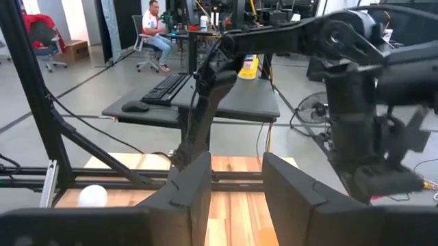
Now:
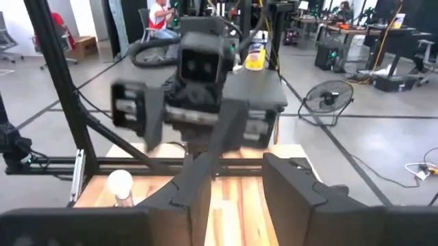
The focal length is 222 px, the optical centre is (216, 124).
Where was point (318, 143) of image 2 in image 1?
[310, 154]
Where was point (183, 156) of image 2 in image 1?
[168, 168]
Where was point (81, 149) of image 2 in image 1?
[54, 160]
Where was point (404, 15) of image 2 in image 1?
[391, 30]
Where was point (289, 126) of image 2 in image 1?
[281, 137]
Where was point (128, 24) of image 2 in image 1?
[121, 29]
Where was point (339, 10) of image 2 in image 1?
hidden
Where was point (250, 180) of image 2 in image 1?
[239, 195]
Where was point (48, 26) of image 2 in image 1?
[16, 22]
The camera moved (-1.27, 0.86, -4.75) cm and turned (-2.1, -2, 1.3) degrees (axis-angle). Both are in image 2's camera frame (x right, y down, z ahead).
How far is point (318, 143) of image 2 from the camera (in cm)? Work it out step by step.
Same point in image 1: (310, 154)
Lens distortion: small
With the camera's turn undone = (310, 154) rotated by (2.1, 2, -1.3) degrees = (319, 144)
Shift in x = 319 - 318 = 1 px, too small to triangulate
Estimated depth ≈ 245.4 cm
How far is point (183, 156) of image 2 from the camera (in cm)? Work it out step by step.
Same point in image 1: (168, 168)
Lens distortion: small
With the camera's turn undone = (168, 168) rotated by (2.1, 2, -1.3) degrees = (177, 160)
Shift in x = 177 - 183 = -6 px, too small to triangulate
Estimated depth ≈ 83.1 cm
